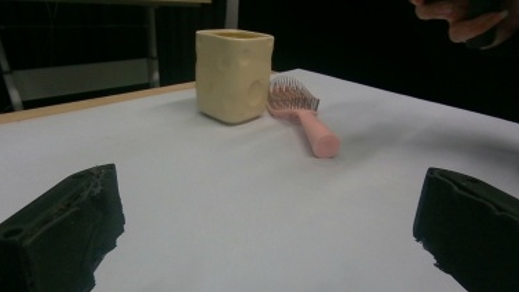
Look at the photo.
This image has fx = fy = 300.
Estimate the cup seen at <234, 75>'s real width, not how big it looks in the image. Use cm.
Around 9.7 cm across.
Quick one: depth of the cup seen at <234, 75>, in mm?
Looks like 364 mm.
